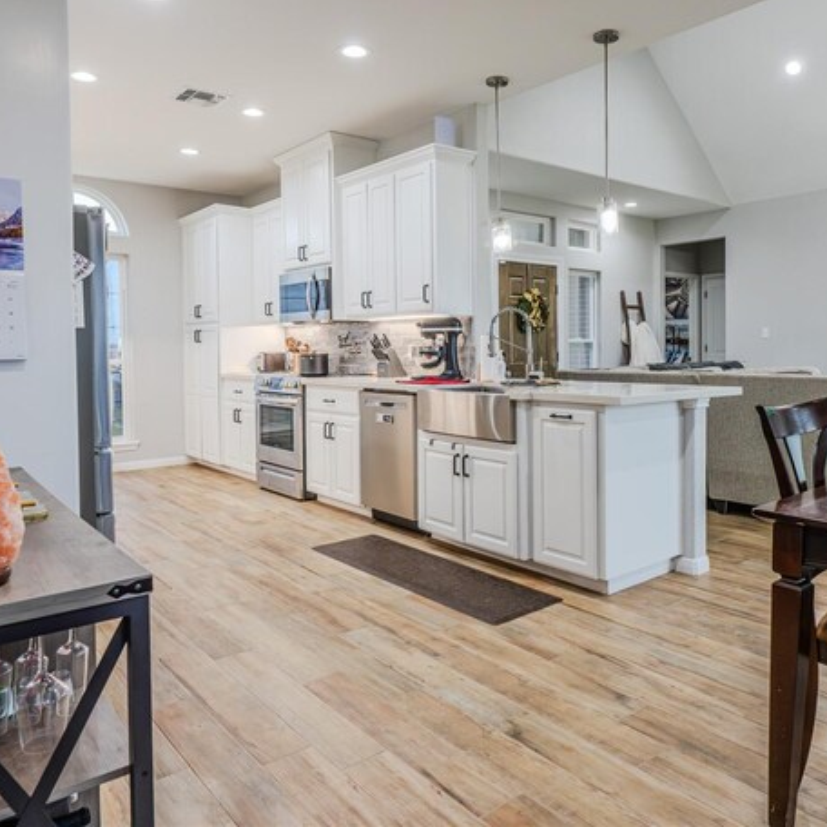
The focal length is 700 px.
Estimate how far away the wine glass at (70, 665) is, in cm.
147.8
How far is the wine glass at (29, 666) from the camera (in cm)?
134.3
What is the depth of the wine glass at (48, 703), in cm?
132.0
